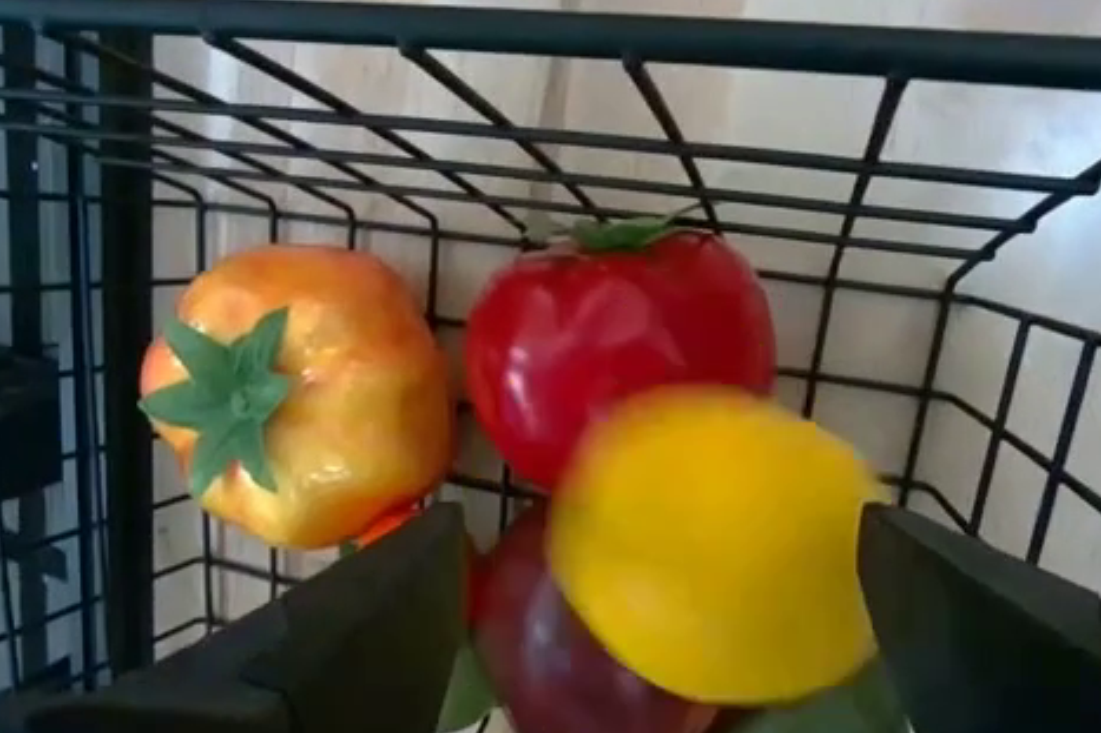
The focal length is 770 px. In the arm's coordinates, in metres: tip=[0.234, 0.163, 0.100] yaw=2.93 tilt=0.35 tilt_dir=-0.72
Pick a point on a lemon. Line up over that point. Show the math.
Lemon: at (713, 543)
Where the gripper would land: (692, 495)
Offset right in the image ≈ 0.004 m
Offset up in the image ≈ -0.006 m
Image right, in the arm's axes = (cos(yaw), sin(yaw)) = (cos(2.93), sin(2.93)) = (-0.978, 0.210)
Image up, in the arm's axes = (-sin(yaw), cos(yaw)) = (-0.210, -0.978)
Move = offset right · image right + offset up · image up = 0.004 · (-0.978, 0.210) + (-0.006) · (-0.210, -0.978) = (-0.003, 0.007) m
Goal = tip + move = (0.234, 0.163) + (-0.003, 0.007) = (0.231, 0.170) m
Length of the move = √((-0.003)² + 0.007²) = 0.008 m
Already lined up (within 0.02 m)? 0.008 < 0.02, so yes
